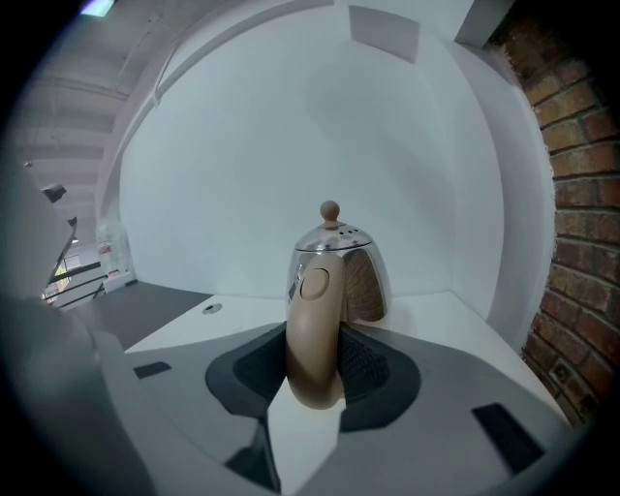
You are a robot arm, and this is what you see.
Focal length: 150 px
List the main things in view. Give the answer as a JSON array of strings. ["kettle", "gripper", "white table", "white wall", "brick wall"]
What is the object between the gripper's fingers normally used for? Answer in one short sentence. It is a kettle or pot, normally used for heating or pouring hot drinks.
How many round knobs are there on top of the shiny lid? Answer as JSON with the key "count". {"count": 1}
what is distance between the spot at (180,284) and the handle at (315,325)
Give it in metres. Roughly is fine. 0.84 m
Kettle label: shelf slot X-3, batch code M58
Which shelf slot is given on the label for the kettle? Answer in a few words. Slot X-3
